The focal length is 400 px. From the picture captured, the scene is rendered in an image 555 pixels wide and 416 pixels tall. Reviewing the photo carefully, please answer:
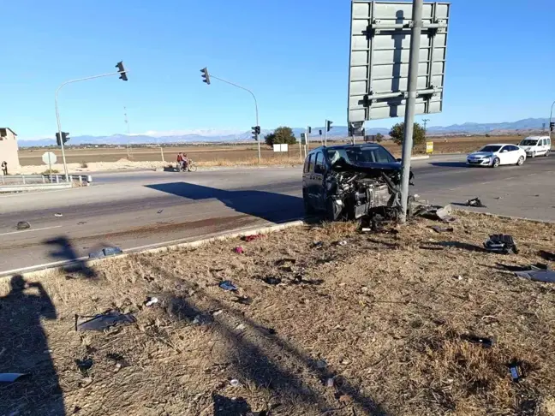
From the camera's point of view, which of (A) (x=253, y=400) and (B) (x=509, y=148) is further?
(B) (x=509, y=148)

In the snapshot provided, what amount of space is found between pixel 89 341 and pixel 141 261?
2.69m

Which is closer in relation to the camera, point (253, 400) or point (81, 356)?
point (253, 400)

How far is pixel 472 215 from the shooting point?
9367 mm

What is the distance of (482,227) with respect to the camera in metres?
7.98

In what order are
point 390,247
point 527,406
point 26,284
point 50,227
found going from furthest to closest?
point 50,227
point 390,247
point 26,284
point 527,406

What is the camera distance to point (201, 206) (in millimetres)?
13086

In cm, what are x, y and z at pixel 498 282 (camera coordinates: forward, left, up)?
(474, -262, -89)

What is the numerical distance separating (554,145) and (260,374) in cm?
6807

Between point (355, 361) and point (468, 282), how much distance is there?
7.68 ft

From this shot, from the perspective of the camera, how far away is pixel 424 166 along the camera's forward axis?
27.8 m

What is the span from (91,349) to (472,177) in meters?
19.8

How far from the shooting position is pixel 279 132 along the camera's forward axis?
260 ft

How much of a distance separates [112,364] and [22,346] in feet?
3.46

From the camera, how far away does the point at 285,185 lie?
1877 centimetres

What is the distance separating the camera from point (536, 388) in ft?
9.00

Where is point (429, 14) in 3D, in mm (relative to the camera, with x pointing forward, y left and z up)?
(8141, -3104, 3944)

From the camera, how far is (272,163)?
116ft

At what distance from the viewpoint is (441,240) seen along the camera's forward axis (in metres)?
6.96

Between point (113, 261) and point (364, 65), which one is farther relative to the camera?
point (364, 65)

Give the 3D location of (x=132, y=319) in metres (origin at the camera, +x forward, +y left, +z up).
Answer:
(4.19, 1.52, -1.17)

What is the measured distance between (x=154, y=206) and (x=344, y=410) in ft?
38.9

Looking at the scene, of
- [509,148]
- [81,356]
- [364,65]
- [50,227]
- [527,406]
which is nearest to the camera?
[527,406]
